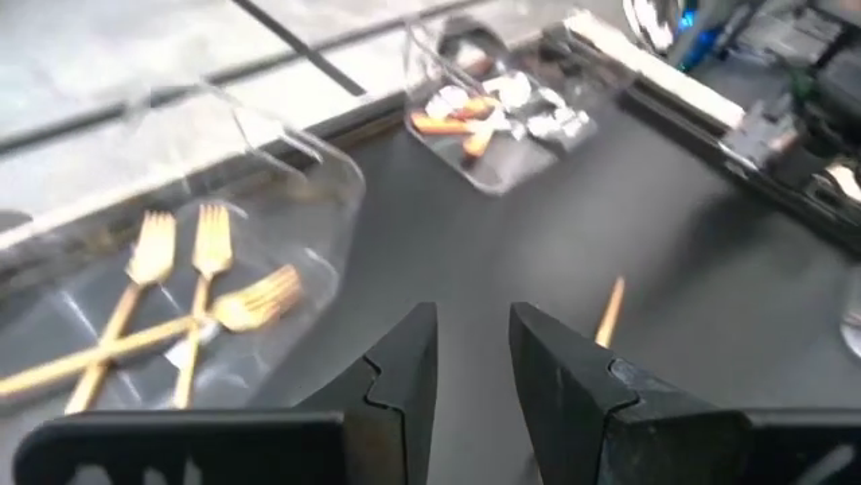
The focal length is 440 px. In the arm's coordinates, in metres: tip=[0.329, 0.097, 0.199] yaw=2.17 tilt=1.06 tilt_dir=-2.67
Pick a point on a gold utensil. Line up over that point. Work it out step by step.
Gold utensil: at (151, 263)
Where the gripper would land: below the picture
Offset right in the picture ≈ -0.182 m
Offset up in the picture ≈ 0.138 m
Picture right, in the arm's axes = (cos(yaw), sin(yaw)) = (cos(2.17), sin(2.17)) = (-0.564, 0.826)
Picture up, in the arm's axes = (-sin(yaw), cos(yaw)) = (-0.826, -0.564)
Move = offset right × picture right + offset up × picture up = -0.182 × (-0.564, 0.826) + 0.138 × (-0.826, -0.564) = (-0.011, -0.228) m
New position = tip + move = (0.329, 0.097) + (-0.011, -0.228) = (0.318, -0.131) m
Length of the move = √((-0.011)² + (-0.228)²) = 0.228 m
Already lined up (within 0.02 m)? 0.228 ≥ 0.02, so no
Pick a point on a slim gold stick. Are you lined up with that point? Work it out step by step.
Slim gold stick: at (614, 305)
Where the gripper would land: below the picture
Offset right in the picture ≈ 0.191 m
Offset up in the picture ≈ 0.149 m
Picture right, in the arm's axes = (cos(yaw), sin(yaw)) = (cos(2.17), sin(2.17)) = (-0.564, 0.826)
Picture up, in the arm's axes = (-sin(yaw), cos(yaw)) = (-0.826, -0.564)
Move = offset right × picture right + offset up × picture up = 0.191 × (-0.564, 0.826) + 0.149 × (-0.826, -0.564) = (-0.231, 0.074) m
New position = tip + move = (0.329, 0.097) + (-0.231, 0.074) = (0.098, 0.171) m
Length of the move = √((-0.231)² + 0.074²) = 0.243 m
Lined up (within 0.02 m)? 0.243 ≥ 0.02, so no
